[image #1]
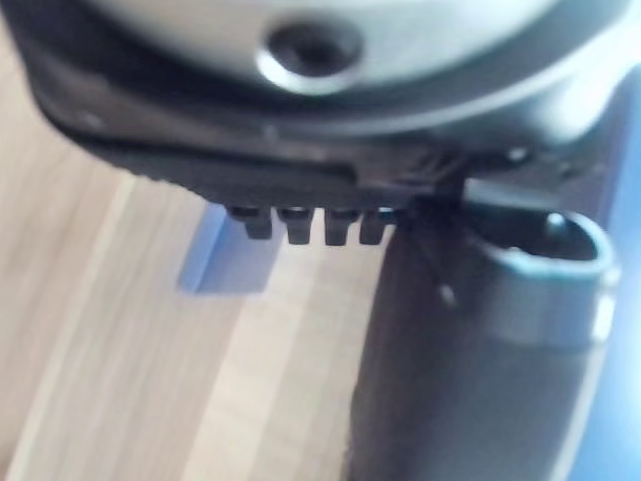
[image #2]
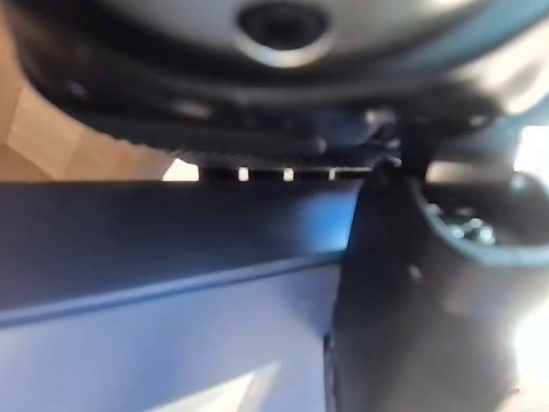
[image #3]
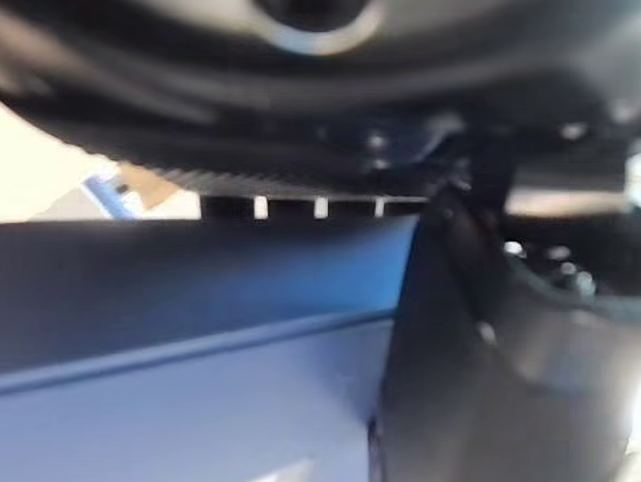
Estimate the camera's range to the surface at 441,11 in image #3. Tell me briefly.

About 4.5 cm.

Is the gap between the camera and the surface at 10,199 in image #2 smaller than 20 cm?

yes

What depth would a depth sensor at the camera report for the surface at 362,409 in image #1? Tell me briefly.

Roughly 5.8 cm from the viewpoint.

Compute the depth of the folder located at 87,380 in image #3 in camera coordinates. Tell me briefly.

Close to 5.9 cm.

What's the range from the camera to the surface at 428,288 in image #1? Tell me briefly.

Looks like 4.8 cm.

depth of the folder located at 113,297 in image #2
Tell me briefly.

I'd say 6.0 cm.

